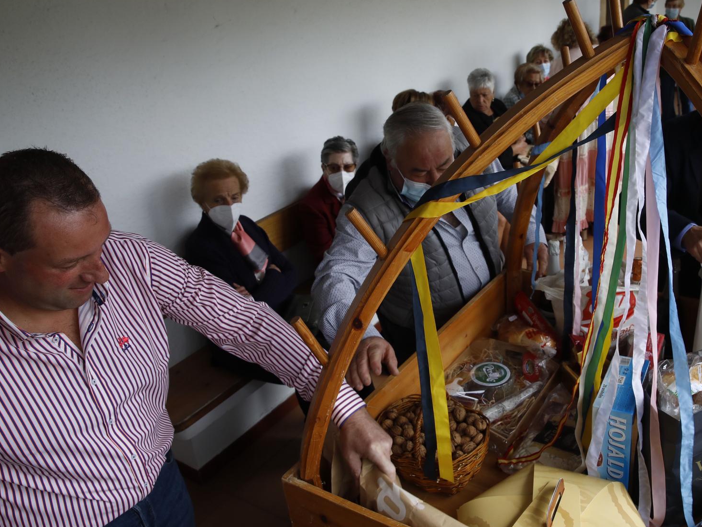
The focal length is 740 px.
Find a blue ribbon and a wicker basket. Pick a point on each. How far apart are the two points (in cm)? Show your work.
Blue ribbon: at (674, 321), depth ≈ 127.5 cm
Wicker basket: at (416, 463), depth ≈ 140.0 cm
Offset across the image ≈ 52.9 cm
Depth offset = 140.0 − 127.5 = 12.5 cm
Straight-line distance = √(offset across the image² + depth offset²) = √(52.9² + 12.5²) = 54.4 cm
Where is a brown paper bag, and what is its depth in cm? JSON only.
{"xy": [412, 510], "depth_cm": 122.6}
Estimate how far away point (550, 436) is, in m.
1.54
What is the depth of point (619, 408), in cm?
134.8
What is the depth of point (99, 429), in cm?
148.3
